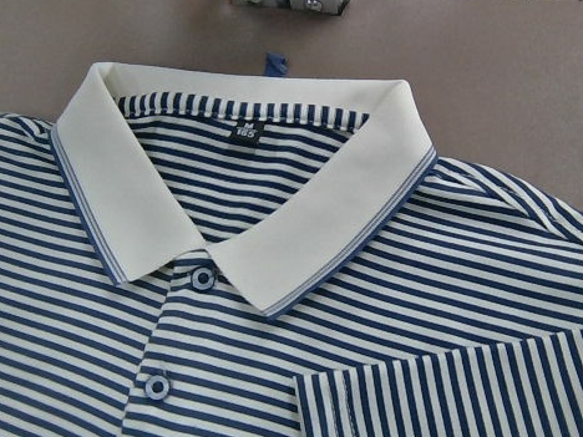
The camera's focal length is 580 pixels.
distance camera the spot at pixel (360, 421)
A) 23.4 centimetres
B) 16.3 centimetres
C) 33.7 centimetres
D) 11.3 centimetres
A
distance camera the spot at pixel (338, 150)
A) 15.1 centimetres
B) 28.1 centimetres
B
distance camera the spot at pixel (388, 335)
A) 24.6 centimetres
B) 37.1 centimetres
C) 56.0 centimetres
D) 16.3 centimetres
A
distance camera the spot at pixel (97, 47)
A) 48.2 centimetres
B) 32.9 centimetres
B
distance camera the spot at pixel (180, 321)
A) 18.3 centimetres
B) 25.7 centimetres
B
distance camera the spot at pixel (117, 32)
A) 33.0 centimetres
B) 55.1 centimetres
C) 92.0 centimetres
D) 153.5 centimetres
A
